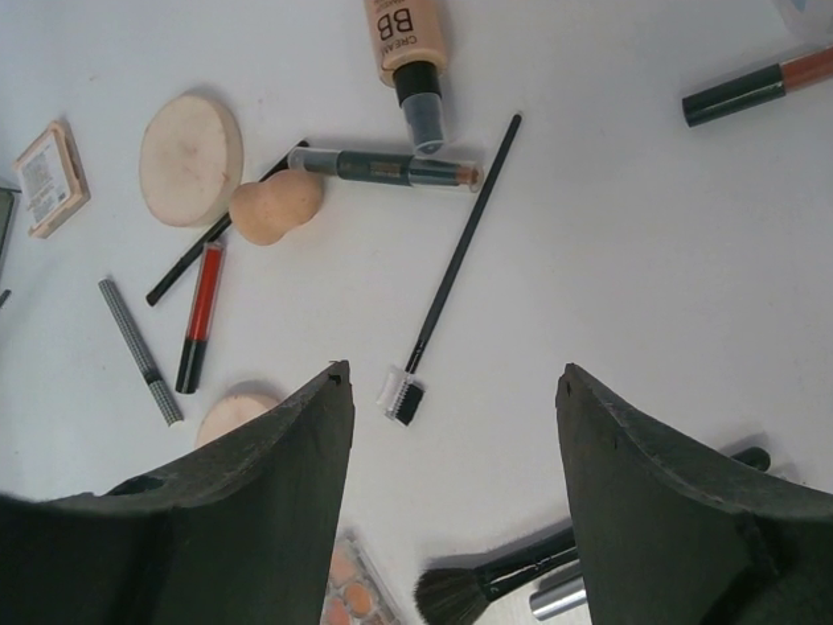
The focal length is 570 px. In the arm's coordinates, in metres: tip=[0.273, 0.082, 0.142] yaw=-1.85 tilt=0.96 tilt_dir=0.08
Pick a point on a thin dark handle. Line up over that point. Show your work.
Thin dark handle: pixel (189, 258)
Where the gripper would land: (585, 337)
Offset right in the picture ~ -0.273 m
Offset up in the picture ~ 0.046 m
Picture right, in the arm's axes = (cos(yaw), sin(yaw)) = (cos(-1.85), sin(-1.85)) = (-0.276, -0.961)
Picture up, in the arm's axes = (-sin(yaw), cos(yaw)) = (0.961, -0.276)
Move = offset right * picture right + offset up * picture up = -0.273 * (-0.276, -0.961) + 0.046 * (0.961, -0.276) = (0.120, 0.250) m
Goal = tip + move = (0.273, 0.082) + (0.120, 0.250) = (0.393, 0.332) m
Distance to move = sqrt(0.120**2 + 0.250**2) = 0.277 m
Lined up before moving (within 0.02 m)? 0.277 >= 0.02, so no
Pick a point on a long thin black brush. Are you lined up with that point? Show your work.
Long thin black brush: pixel (403, 393)
Where the gripper would land: (585, 337)
Offset right in the picture ~ -0.100 m
Offset up in the picture ~ -0.034 m
Picture right, in the arm's axes = (cos(yaw), sin(yaw)) = (cos(-1.85), sin(-1.85)) = (-0.276, -0.961)
Picture up, in the arm's axes = (-sin(yaw), cos(yaw)) = (0.961, -0.276)
Move = offset right * picture right + offset up * picture up = -0.100 * (-0.276, -0.961) + (-0.034) * (0.961, -0.276) = (-0.005, 0.105) m
Goal = tip + move = (0.273, 0.082) + (-0.005, 0.105) = (0.268, 0.187) m
Distance to move = sqrt((-0.005)**2 + 0.105**2) = 0.105 m
Lined up (within 0.02 m)? 0.105 >= 0.02, so no
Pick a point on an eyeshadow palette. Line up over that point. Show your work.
Eyeshadow palette: pixel (349, 599)
Where the gripper would land: (585, 337)
Offset right in the picture ~ -0.136 m
Offset up in the picture ~ -0.158 m
Picture right, in the arm's axes = (cos(yaw), sin(yaw)) = (cos(-1.85), sin(-1.85)) = (-0.276, -0.961)
Picture up, in the arm's axes = (-sin(yaw), cos(yaw)) = (0.961, -0.276)
Move = offset right * picture right + offset up * picture up = -0.136 * (-0.276, -0.961) + (-0.158) * (0.961, -0.276) = (-0.114, 0.174) m
Goal = tip + move = (0.273, 0.082) + (-0.114, 0.174) = (0.159, 0.256) m
Distance to move = sqrt((-0.114)**2 + 0.174**2) = 0.208 m
Lined up before moving (within 0.02 m)? 0.208 >= 0.02, so no
